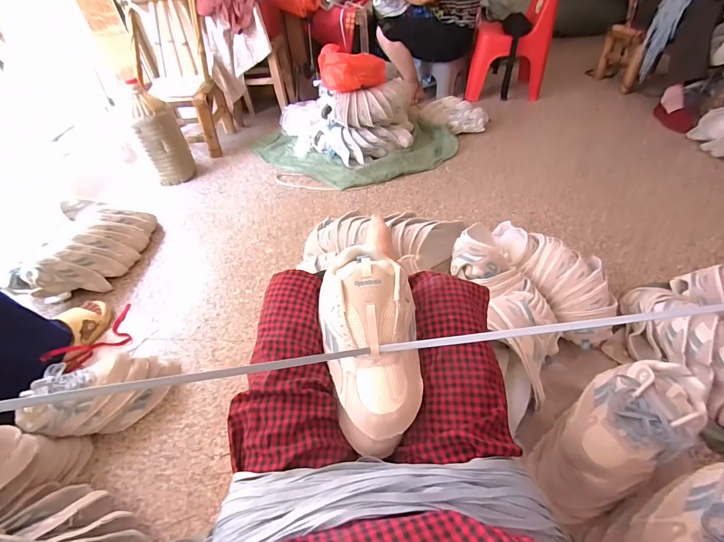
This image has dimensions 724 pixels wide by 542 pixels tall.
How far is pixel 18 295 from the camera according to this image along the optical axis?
1030mm

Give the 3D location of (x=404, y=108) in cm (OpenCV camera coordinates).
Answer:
(18.8, -72.6, 153.9)

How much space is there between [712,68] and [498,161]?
95.7 cm

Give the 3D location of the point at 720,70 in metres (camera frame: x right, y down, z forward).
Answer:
(1.476, -0.826, 1.422)

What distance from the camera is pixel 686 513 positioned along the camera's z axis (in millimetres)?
490

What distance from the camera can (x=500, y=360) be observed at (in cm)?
75.5

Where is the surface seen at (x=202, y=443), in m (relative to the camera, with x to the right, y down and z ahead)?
(-0.349, 0.378, 0.756)

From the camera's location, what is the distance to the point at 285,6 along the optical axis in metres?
1.704

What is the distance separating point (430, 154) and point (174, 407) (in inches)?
52.27

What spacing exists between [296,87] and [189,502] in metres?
1.948

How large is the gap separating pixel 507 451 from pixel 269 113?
208.4cm

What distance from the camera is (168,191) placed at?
4.937 feet

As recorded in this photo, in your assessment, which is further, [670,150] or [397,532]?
[670,150]

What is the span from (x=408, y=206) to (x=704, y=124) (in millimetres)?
1245

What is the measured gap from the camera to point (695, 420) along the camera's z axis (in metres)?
0.525

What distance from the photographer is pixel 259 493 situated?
0.366 meters

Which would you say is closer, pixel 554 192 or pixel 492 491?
pixel 492 491

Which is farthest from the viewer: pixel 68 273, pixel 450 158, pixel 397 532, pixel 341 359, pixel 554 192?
pixel 450 158

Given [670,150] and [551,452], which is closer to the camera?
[551,452]

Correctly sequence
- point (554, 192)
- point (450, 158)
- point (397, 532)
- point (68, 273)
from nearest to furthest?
point (397, 532)
point (68, 273)
point (554, 192)
point (450, 158)

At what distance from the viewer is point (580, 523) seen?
64.7 centimetres

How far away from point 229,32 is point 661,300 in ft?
6.193

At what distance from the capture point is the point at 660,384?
0.559 m
